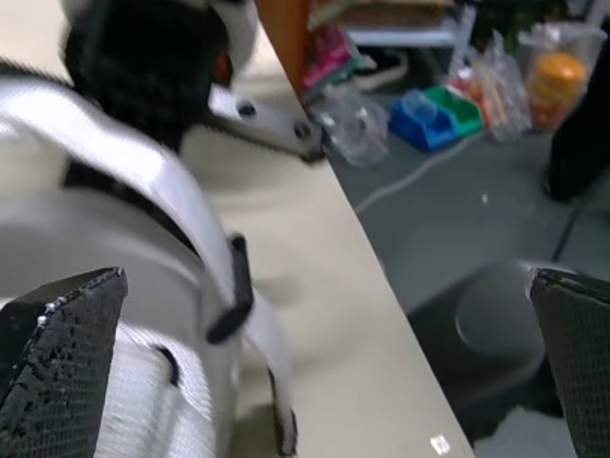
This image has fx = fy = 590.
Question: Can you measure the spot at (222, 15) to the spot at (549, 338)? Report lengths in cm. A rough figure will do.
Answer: 12 centimeters

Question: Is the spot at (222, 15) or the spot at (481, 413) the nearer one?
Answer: the spot at (222, 15)

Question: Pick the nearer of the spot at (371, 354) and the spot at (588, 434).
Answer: the spot at (588, 434)

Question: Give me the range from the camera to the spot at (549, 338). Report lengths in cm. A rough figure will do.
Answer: 10 centimeters

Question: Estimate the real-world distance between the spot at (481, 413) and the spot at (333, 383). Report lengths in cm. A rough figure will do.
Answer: 23 centimeters

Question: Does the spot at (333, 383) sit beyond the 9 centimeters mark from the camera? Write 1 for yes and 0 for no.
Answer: 1

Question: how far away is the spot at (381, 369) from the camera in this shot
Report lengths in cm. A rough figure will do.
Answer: 21 centimeters

